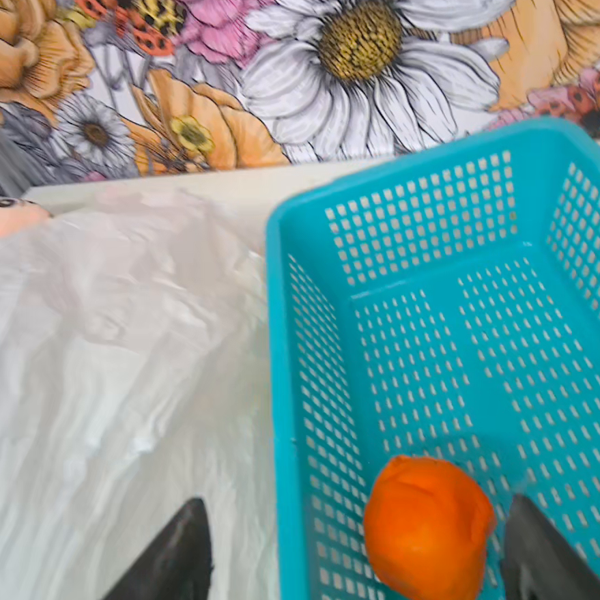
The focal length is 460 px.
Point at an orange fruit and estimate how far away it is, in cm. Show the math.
Position in the image: (430, 518)
Edges: (363, 519), (485, 546)
Size in the image = √((485 - 363)² + (546 - 519)²) = 125 px
Real size ≈ 6.5 cm
Distance = focal length × real size / size in the image = 460 × 6.5 / 125 = 23.9 cm
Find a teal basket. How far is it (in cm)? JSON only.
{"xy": [512, 327], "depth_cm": 38.0}
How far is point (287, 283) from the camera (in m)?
0.333
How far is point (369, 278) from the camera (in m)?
0.436
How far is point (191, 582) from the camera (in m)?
0.081
